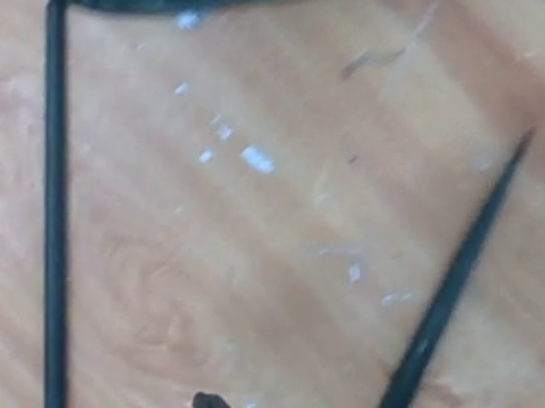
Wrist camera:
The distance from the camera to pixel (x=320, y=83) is 22.4 cm.
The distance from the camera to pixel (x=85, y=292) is 23.2 cm.
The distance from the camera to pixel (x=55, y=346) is 23.2 cm.
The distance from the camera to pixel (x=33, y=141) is 22.9 cm.
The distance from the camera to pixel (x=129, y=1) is 22.1 cm.
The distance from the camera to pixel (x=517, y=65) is 22.2 cm.
